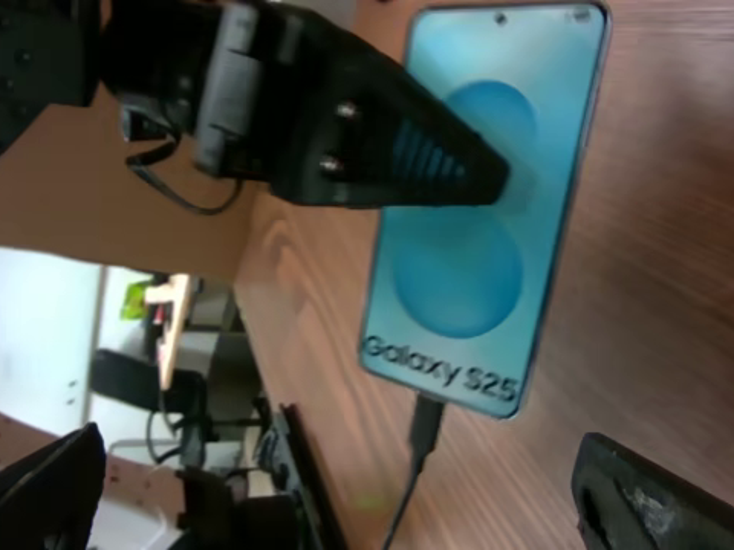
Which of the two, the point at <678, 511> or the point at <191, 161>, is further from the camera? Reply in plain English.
The point at <191, 161> lies farther out.

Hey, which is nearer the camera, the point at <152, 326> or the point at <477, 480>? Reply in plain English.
The point at <477, 480> sits closer.

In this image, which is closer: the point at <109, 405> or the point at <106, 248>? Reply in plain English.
I'd say the point at <106, 248>.

